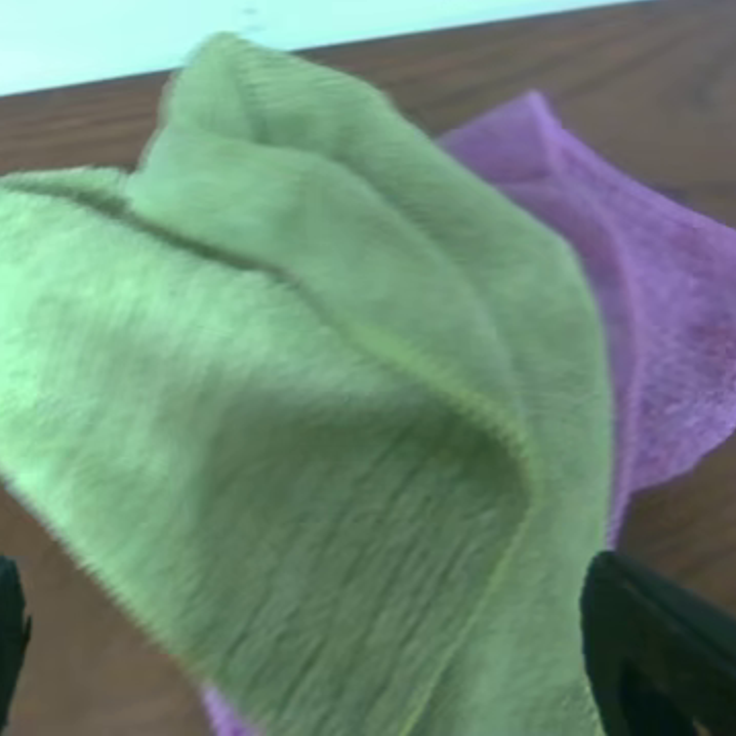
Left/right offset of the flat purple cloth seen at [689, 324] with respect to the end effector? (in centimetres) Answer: Right by 11.7 cm
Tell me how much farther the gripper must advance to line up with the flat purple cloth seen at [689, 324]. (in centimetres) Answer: 11.3 cm
